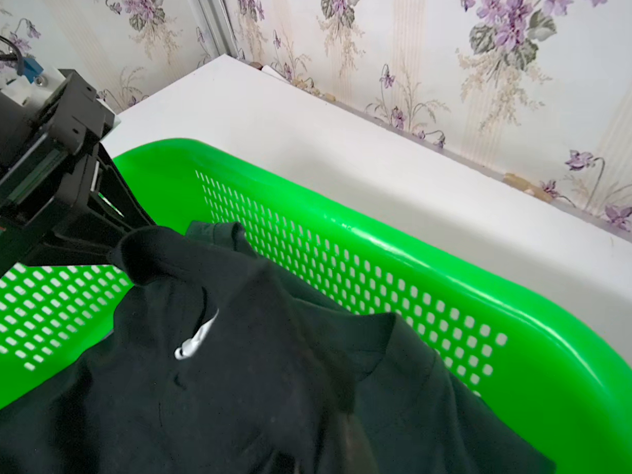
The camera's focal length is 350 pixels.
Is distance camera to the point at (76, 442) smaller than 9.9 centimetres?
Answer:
no
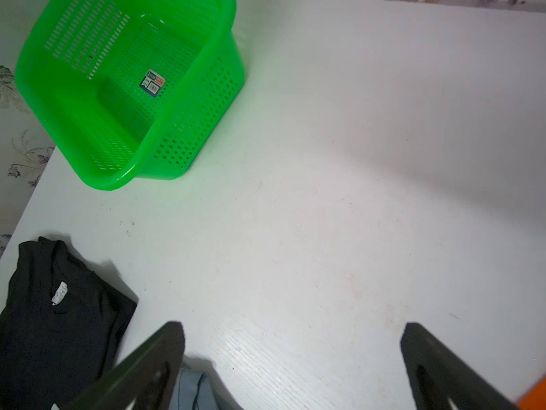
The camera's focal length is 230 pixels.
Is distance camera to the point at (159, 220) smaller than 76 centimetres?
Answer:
yes
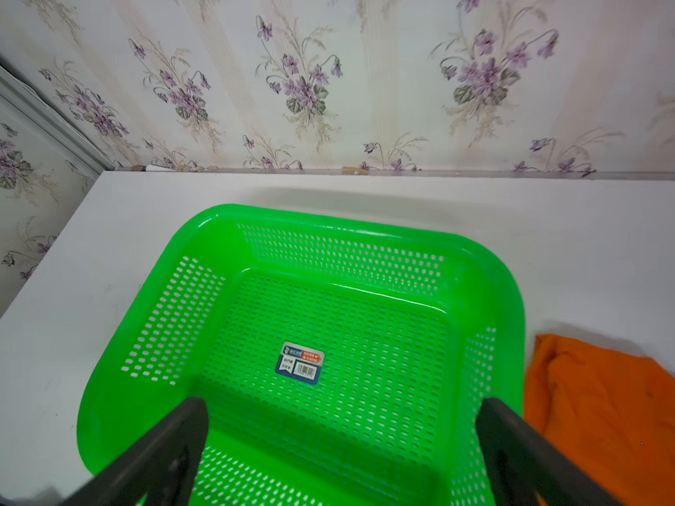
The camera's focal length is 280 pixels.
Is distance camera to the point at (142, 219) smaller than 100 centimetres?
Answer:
yes
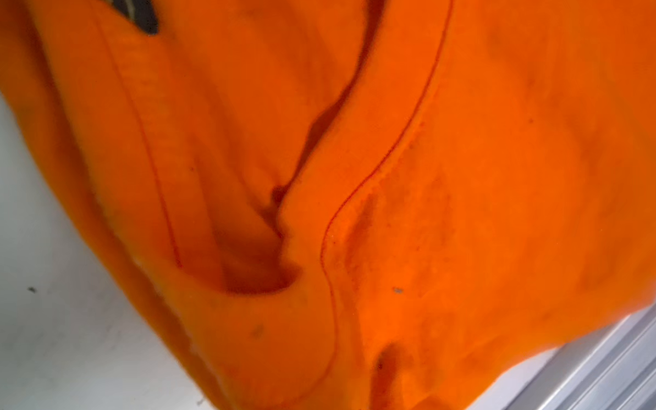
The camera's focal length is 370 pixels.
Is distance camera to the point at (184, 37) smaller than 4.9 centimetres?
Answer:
no
